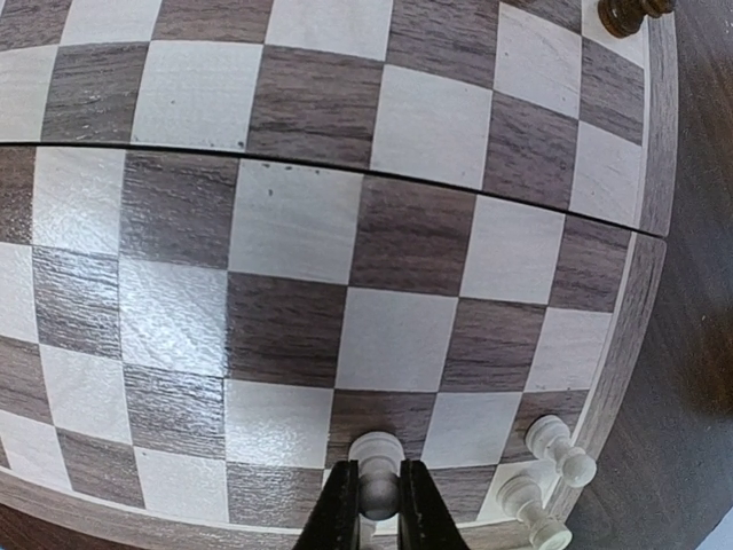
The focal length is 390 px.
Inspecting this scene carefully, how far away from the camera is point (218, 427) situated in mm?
101

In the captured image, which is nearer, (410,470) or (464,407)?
(410,470)

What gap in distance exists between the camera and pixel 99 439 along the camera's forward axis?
0.095m

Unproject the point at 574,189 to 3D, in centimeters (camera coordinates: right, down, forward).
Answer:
(6.1, -2.5, 10.5)

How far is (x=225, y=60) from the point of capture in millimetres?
82

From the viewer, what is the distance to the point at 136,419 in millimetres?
96

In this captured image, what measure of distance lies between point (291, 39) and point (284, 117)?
2.1 centimetres

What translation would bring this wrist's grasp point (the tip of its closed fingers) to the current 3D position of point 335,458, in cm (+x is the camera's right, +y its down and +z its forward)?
(-1.3, 0.3, 1.7)

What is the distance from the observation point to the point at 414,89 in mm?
91

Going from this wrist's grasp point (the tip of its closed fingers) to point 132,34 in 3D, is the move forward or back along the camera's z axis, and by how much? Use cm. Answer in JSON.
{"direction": "back", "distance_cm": 1.7}

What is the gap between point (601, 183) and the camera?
0.106m

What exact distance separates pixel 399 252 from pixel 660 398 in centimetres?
18.6

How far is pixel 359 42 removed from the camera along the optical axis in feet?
0.284

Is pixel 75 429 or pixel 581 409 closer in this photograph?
pixel 75 429

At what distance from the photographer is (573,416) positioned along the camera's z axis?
123mm

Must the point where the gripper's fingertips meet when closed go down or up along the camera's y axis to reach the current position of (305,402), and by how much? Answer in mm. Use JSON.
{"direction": "up", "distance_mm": 18}

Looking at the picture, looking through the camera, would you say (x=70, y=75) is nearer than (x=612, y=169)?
Yes

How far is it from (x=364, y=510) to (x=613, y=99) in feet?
0.461

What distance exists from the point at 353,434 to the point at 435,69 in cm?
10.5

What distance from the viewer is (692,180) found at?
14.5 cm

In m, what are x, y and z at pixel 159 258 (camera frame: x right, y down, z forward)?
(-0.054, -0.003, 0.089)

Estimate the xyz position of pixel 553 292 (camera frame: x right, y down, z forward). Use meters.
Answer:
(0.056, 0.006, 0.110)

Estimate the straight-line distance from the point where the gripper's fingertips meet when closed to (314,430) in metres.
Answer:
0.024

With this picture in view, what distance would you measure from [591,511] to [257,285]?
232mm

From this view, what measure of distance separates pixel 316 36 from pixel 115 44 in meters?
0.055
